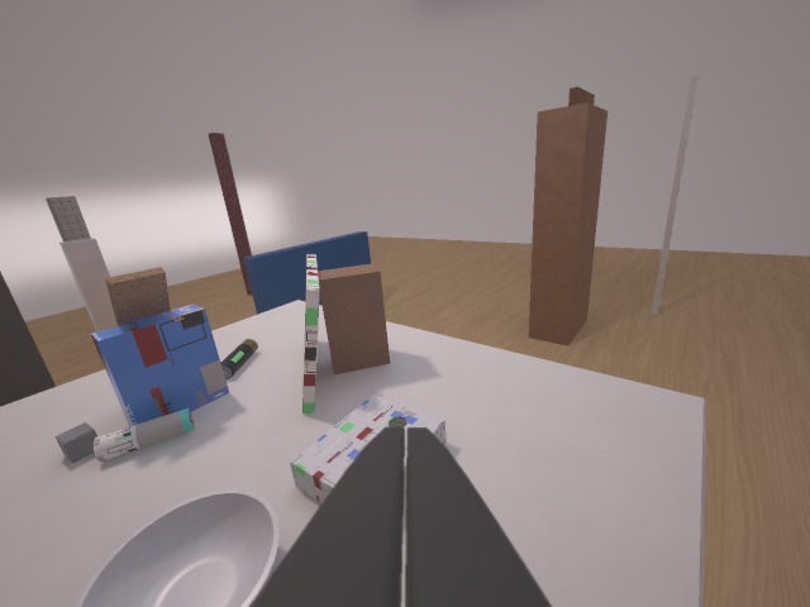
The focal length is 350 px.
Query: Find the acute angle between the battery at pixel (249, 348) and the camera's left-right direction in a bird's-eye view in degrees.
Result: 88
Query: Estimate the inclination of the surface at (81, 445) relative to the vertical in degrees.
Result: 0
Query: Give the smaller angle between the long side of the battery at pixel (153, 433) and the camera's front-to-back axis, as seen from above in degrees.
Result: 62
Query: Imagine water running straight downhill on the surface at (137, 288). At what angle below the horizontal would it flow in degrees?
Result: 61
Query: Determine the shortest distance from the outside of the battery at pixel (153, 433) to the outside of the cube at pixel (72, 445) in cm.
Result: 0.9
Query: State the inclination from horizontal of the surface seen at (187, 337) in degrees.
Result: 90
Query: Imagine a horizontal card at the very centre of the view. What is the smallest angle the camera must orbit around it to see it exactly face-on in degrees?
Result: 70
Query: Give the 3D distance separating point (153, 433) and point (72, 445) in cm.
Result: 6.3
